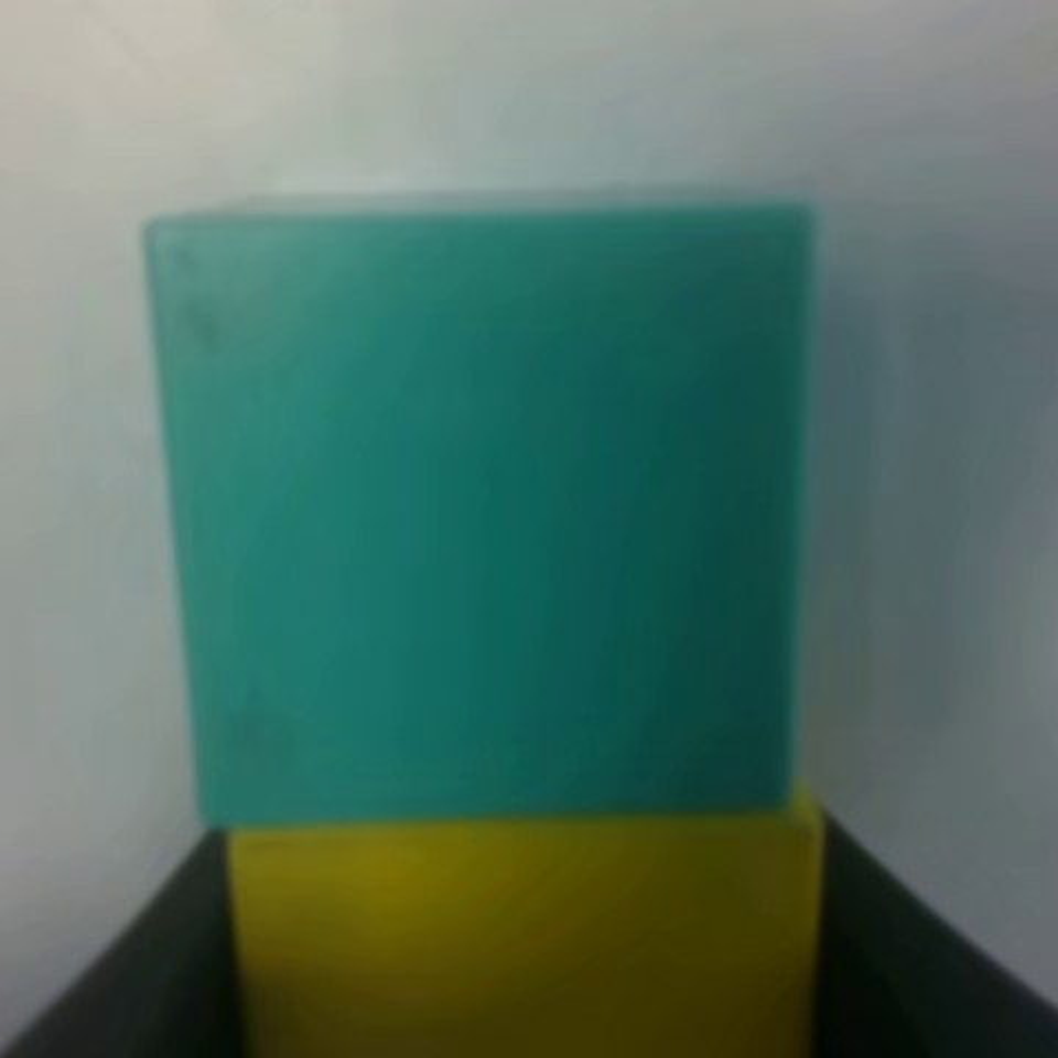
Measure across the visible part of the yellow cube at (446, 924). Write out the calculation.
Physical span: about 4.3 cm
Edges: (234, 924), (818, 924)
Span in the image = 818 - 234 = 584 px
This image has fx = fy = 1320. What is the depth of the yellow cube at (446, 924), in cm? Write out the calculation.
Depth = focal length * physical span / span in the image = 1320 * 4.3 / 584 = 9.7 cm
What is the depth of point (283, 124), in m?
0.11
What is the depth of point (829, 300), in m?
0.12
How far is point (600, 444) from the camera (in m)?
0.08
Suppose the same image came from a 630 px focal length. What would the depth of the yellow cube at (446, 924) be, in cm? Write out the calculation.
Depth = focal length * physical span / span in the image = 630 * 4.3 / 584 = 4.6 cm
